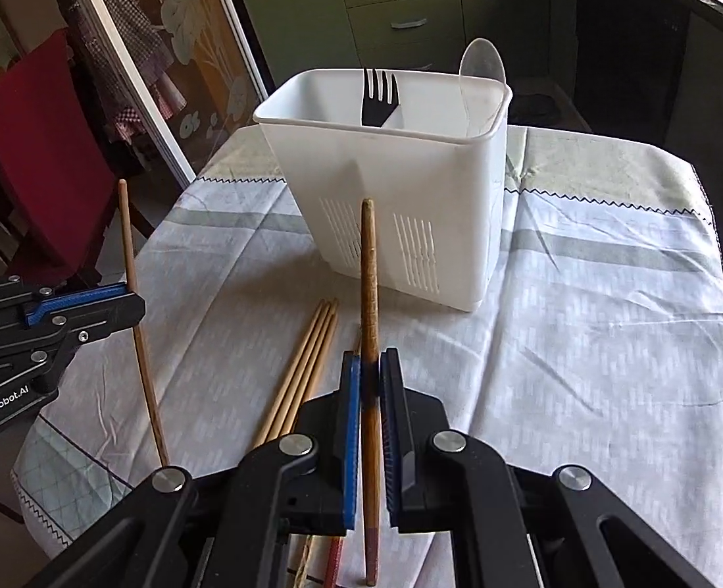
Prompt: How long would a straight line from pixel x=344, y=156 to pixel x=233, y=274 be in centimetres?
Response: Around 20.4 cm, point to point.

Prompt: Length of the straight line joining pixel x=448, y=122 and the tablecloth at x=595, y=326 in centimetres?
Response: It comes to 18.2 cm.

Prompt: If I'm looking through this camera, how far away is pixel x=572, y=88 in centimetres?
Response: It's 136.6 cm away.

